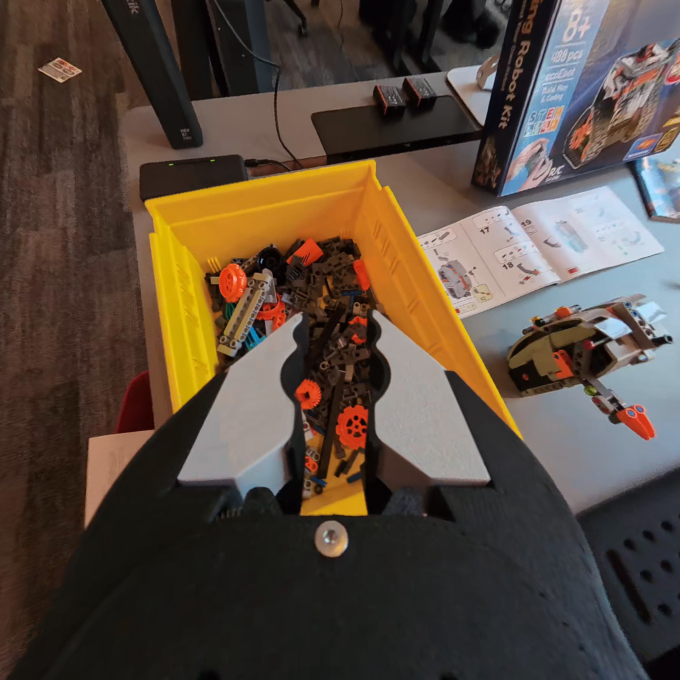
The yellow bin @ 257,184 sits 26 centimeters from the camera.
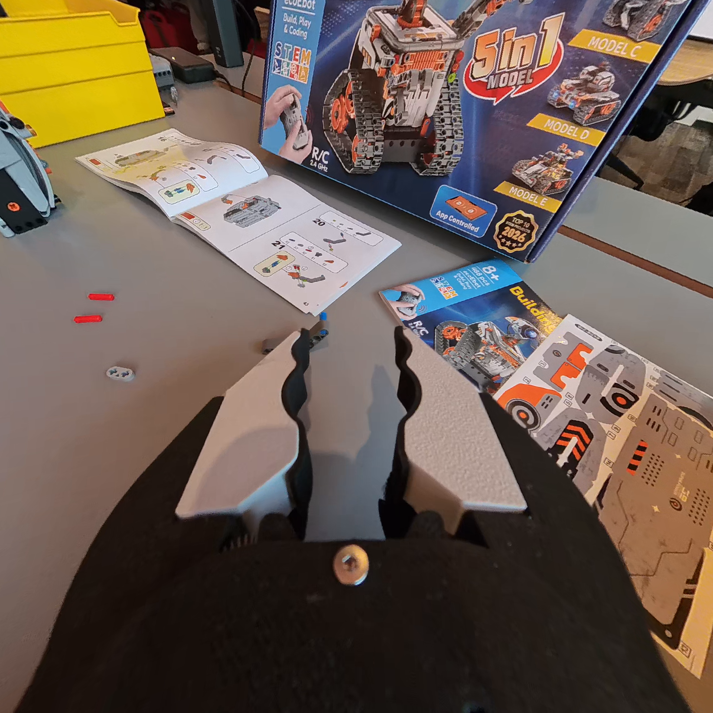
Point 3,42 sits 29 centimeters from the camera.
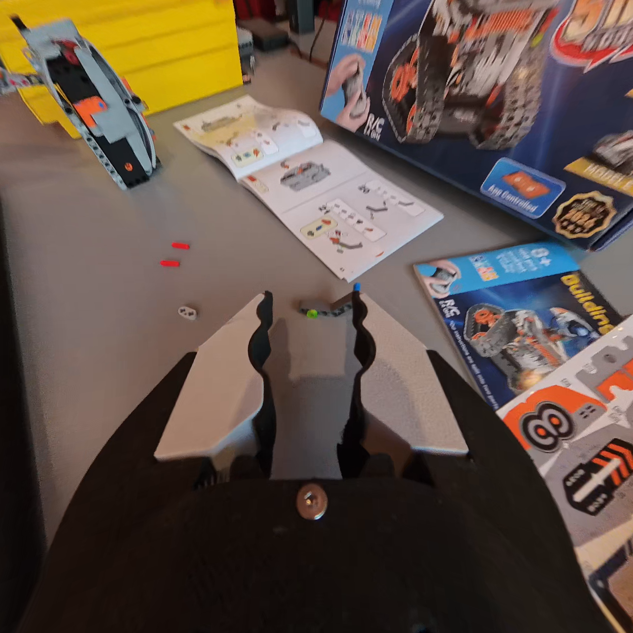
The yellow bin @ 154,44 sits 34 centimeters from the camera.
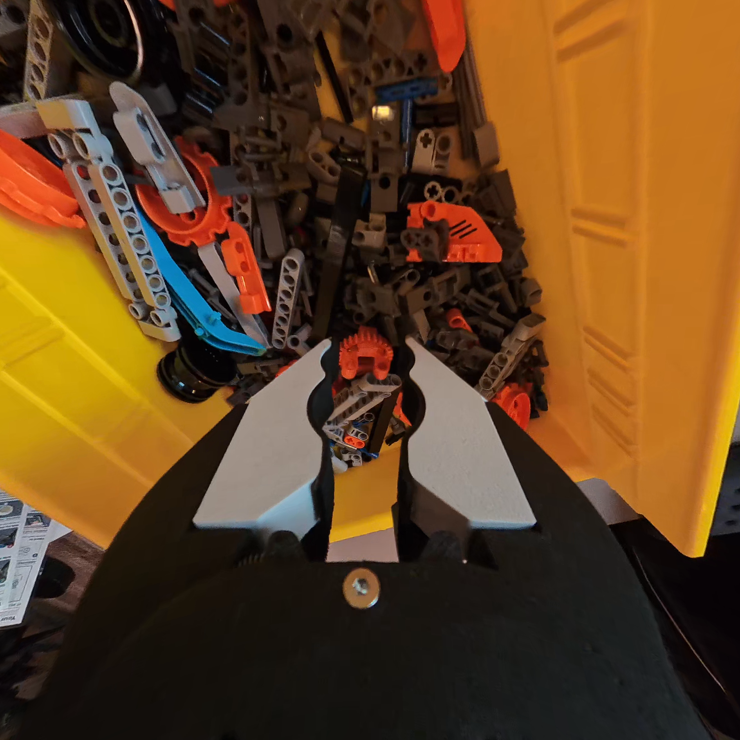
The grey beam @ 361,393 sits 18 centimeters from the camera.
